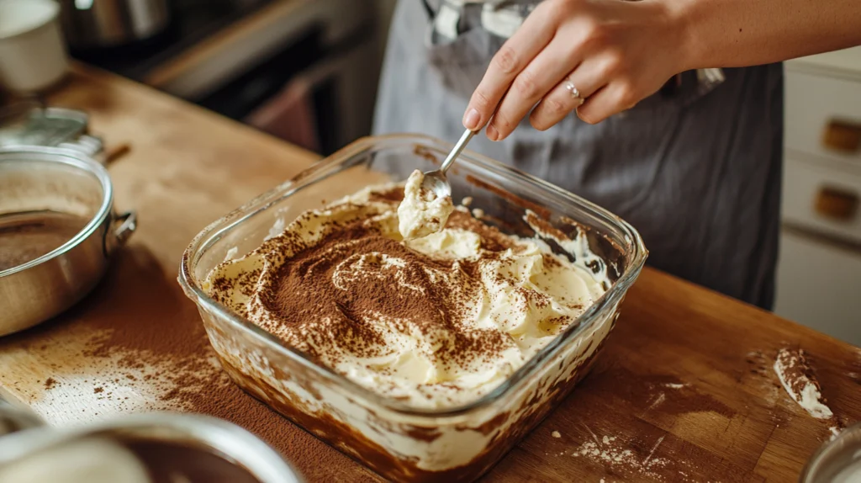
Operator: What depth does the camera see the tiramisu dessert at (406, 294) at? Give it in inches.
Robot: Looks like 22.7 inches.
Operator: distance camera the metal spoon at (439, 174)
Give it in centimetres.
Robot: I'd estimate 62.3 centimetres.
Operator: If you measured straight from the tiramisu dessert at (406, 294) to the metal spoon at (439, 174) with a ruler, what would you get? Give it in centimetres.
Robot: Straight line: 8.9 centimetres.
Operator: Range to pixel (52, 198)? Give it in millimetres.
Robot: 688 millimetres, roughly.
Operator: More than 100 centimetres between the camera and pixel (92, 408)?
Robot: No
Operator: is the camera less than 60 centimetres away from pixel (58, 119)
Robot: No
